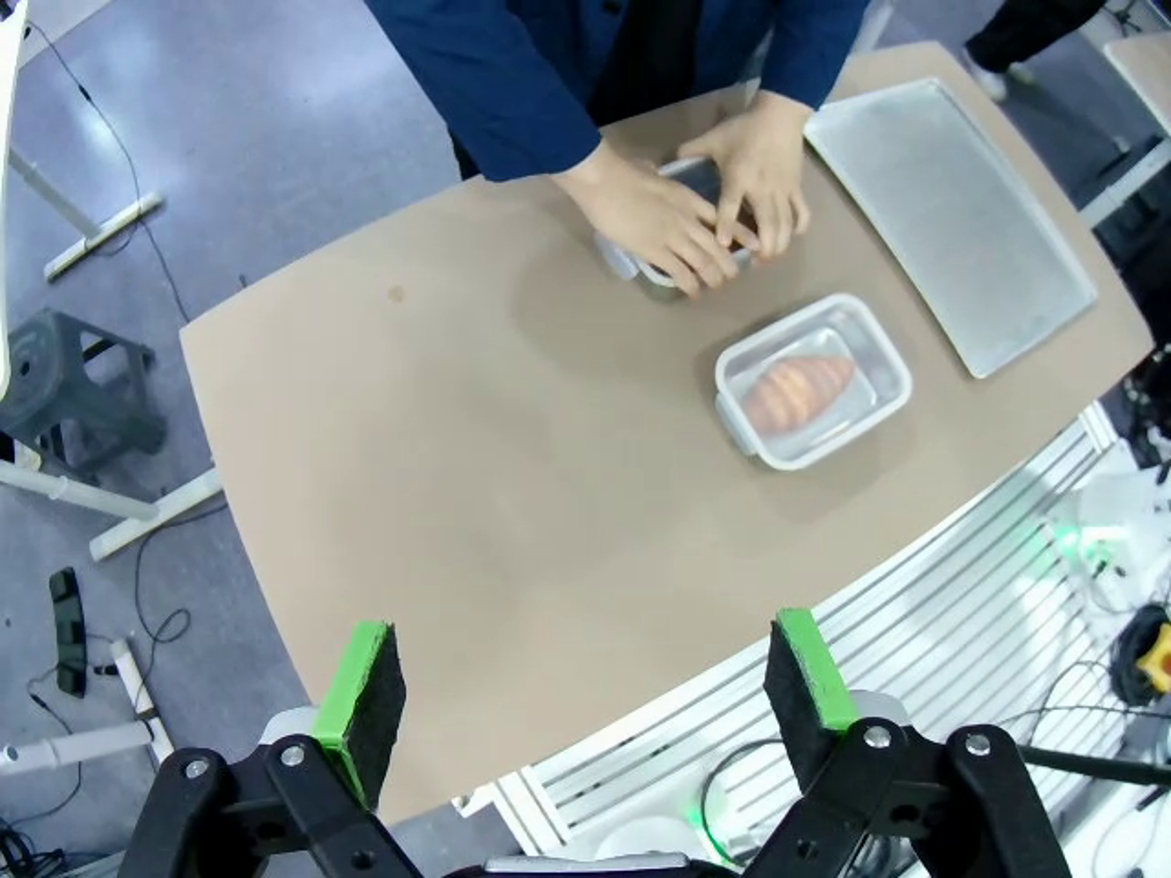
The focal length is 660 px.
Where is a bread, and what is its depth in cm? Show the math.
Position in the image: (798, 388)
Edges: (777, 361), (820, 414)
Size in the image = √((820 − 777)² + (414 − 361)²) = 68 px
Real size ≈ 6.8 cm
Distance from the camera = focal length × real size / size in the image = 660 × 6.8 / 68 = 66.0 cm
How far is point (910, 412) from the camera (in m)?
0.678
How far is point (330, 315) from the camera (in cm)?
68.0
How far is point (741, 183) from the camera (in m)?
0.621
